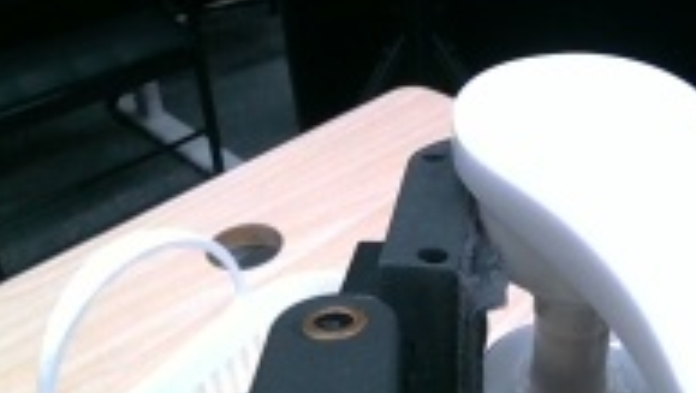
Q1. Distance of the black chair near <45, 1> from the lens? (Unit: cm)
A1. The black chair near <45, 1> sits about 140.0 cm away.

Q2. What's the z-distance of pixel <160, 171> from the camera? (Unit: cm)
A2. Roughly 179.9 cm.

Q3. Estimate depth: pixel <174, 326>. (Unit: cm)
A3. Roughly 48.8 cm from the viewpoint.

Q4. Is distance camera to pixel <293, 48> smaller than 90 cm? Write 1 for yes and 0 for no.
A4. 0

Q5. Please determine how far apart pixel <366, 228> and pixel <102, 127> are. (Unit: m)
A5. They're about 1.553 m apart.

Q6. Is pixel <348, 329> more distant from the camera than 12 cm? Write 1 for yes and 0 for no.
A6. 0

